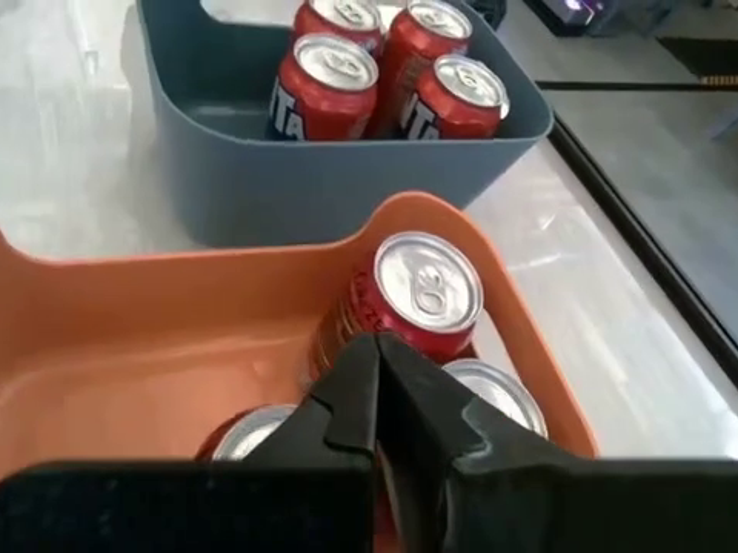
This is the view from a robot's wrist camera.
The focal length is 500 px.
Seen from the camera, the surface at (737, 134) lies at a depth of 122 in.
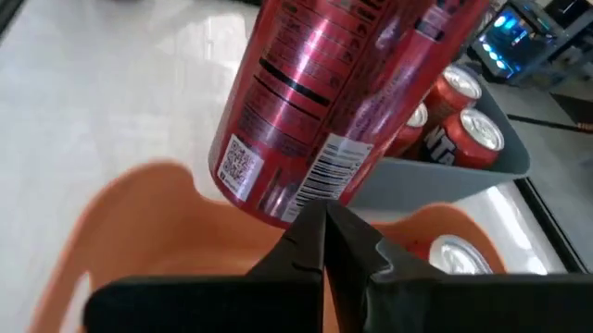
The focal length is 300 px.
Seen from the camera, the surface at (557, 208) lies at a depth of 85 in.
